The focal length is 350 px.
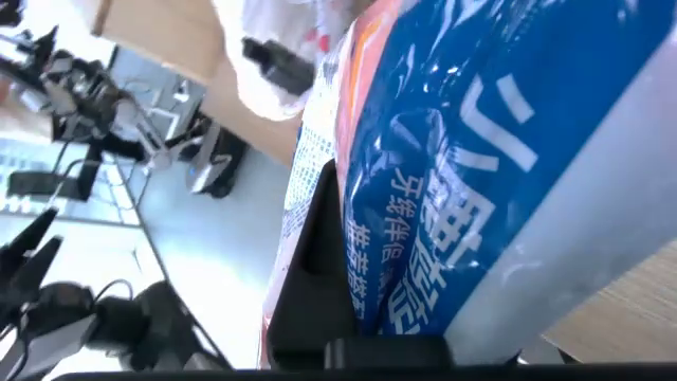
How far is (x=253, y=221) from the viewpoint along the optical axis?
6.452 ft

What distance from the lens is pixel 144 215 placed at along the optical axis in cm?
302.3

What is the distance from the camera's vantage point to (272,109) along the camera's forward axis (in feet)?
1.848

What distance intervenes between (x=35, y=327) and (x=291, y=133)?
44.7cm

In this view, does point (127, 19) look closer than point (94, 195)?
Yes

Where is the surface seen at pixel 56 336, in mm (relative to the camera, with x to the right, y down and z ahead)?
(-376, 198, 458)

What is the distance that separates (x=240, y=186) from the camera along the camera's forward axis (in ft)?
6.971

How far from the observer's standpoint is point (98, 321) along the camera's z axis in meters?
0.503

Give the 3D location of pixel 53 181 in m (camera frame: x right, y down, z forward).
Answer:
(-2.393, -0.057, 2.884)

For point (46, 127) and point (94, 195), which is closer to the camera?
point (46, 127)

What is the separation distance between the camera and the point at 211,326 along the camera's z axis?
79.39 inches

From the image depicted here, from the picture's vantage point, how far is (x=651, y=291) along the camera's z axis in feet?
0.859

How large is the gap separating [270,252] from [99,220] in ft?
6.238

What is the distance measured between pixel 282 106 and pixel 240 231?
1.570 m

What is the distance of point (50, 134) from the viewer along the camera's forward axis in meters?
2.537

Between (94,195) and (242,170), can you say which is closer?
(242,170)

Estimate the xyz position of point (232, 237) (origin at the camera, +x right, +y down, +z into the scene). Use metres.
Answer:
(-0.631, 0.294, 2.066)

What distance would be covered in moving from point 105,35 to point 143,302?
588 mm

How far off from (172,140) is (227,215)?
23.05 inches

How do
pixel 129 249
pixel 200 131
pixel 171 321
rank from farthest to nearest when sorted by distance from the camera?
pixel 129 249
pixel 200 131
pixel 171 321

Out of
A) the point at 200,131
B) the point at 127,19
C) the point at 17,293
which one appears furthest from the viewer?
the point at 200,131

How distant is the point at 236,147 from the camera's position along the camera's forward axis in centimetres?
202.2

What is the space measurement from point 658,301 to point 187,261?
2478 millimetres
